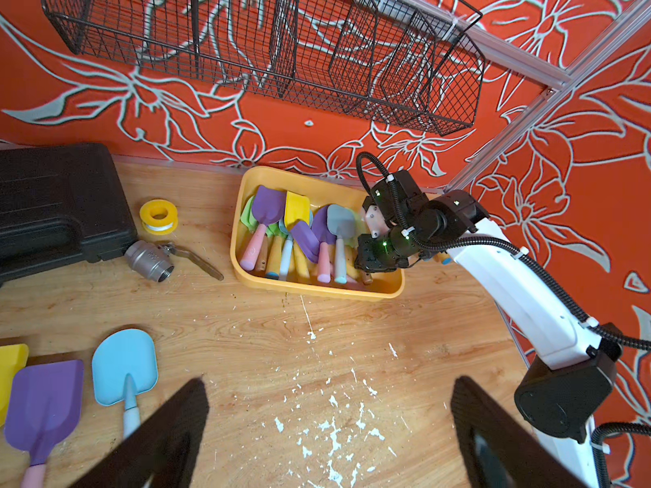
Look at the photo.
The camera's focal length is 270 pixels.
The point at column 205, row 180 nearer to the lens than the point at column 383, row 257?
no

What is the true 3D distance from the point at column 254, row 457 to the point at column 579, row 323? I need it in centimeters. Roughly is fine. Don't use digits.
forty-five centimetres

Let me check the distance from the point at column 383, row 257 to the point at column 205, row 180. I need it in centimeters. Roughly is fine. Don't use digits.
forty-one centimetres

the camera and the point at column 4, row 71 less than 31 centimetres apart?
no

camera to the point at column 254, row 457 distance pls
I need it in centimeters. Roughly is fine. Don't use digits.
forty centimetres

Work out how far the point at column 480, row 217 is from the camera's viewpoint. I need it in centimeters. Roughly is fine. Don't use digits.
forty centimetres

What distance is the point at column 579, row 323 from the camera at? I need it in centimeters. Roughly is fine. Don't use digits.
thirty-two centimetres

